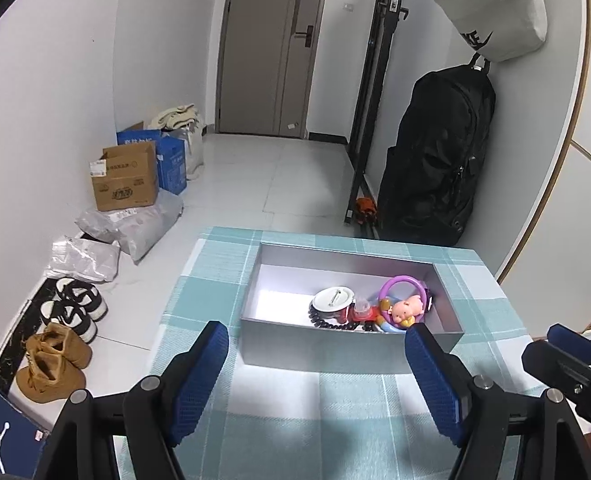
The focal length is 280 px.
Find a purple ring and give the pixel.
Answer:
[401,286]

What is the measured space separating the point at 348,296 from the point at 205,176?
1.50 metres

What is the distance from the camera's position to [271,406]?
18.8 centimetres

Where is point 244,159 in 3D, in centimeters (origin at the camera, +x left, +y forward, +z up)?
(35.8, 185.8, 56.5)

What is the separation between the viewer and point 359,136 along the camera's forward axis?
202.4 centimetres

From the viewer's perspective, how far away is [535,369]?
0.274ft

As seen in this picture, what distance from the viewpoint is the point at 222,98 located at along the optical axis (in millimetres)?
2226

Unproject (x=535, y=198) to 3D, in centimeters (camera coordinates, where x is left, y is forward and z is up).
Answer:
(-40.6, 33.5, 8.0)

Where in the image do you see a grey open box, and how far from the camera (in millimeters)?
[316, 346], 196 millimeters

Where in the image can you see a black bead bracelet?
(325, 319)

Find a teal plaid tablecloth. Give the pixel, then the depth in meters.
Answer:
[316,435], 0.170 meters

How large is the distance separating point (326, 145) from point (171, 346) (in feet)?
7.70

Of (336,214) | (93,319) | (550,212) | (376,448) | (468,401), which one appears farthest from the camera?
(336,214)

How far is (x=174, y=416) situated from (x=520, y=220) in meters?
0.54

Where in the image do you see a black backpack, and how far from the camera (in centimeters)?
(439,154), 45.8 centimeters

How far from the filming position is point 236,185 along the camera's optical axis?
58.78 inches

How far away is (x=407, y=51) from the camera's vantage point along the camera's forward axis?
3.037 feet

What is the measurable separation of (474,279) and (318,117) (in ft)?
7.54

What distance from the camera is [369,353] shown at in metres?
0.20

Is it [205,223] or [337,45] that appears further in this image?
[337,45]

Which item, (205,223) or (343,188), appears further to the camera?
(343,188)

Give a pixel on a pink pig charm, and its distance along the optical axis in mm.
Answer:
(408, 310), 241 mm

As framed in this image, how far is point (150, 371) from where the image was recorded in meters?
0.20
